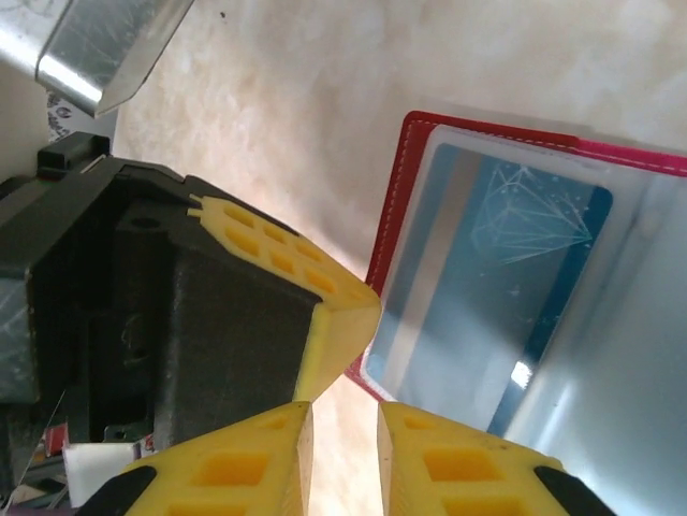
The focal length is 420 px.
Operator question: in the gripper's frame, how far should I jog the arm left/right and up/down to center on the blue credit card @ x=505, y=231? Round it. It's 4 cm right and 3 cm up in the gripper's frame.
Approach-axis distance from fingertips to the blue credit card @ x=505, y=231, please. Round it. It's 4 cm.
